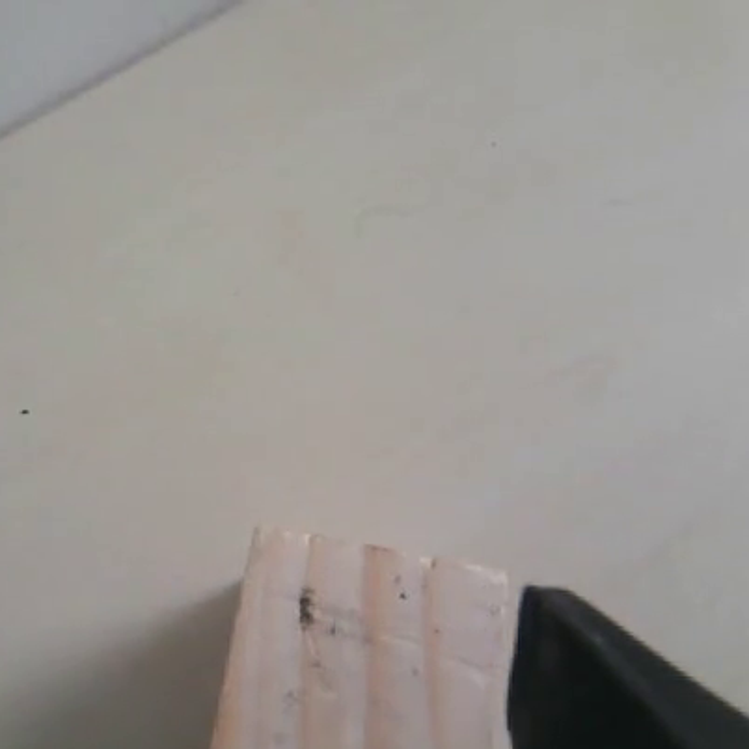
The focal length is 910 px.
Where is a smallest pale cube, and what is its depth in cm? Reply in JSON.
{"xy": [354, 718], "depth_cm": 16.4}
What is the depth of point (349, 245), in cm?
25.4
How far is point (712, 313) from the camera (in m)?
0.243
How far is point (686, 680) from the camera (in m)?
0.094
